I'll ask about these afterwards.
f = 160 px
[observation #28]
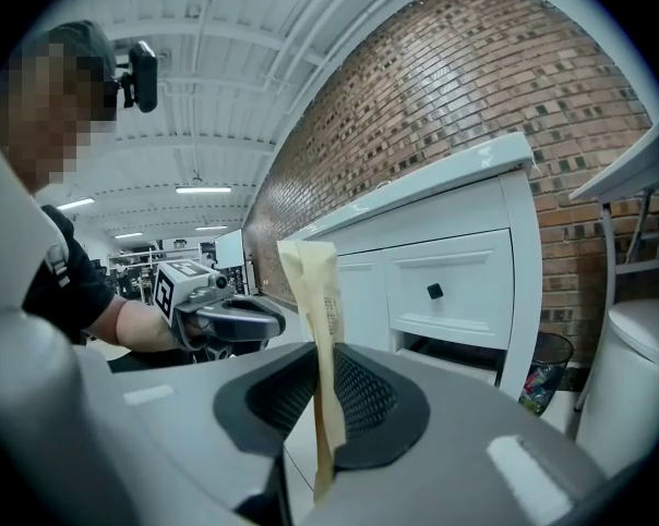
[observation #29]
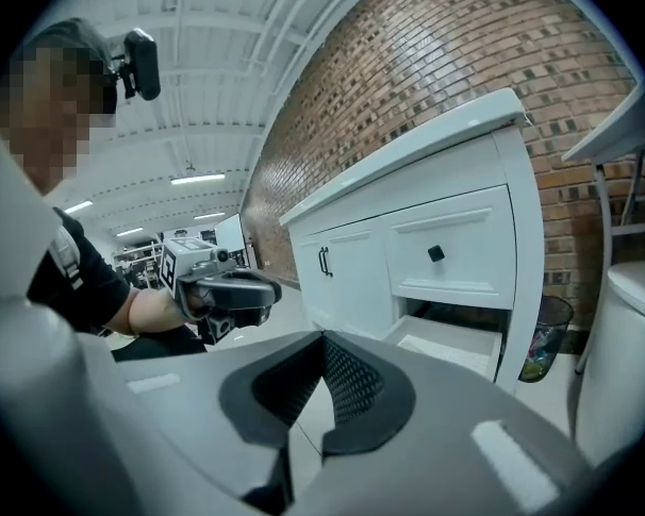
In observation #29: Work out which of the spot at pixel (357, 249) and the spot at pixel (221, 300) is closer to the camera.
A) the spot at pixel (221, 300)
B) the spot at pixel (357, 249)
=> A)
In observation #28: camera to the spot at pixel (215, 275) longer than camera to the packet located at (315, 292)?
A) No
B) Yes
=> B)
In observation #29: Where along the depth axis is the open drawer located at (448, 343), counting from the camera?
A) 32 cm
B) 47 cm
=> A)
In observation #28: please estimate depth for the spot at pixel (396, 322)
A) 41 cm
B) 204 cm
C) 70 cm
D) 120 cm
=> A)
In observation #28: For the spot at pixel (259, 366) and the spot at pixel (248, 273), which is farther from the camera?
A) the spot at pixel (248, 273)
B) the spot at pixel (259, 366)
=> A)
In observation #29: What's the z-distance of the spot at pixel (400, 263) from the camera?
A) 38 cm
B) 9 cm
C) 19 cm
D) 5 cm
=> A)
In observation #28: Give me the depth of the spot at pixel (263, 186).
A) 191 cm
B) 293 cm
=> B)
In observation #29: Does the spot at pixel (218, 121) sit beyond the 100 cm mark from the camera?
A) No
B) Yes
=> B)
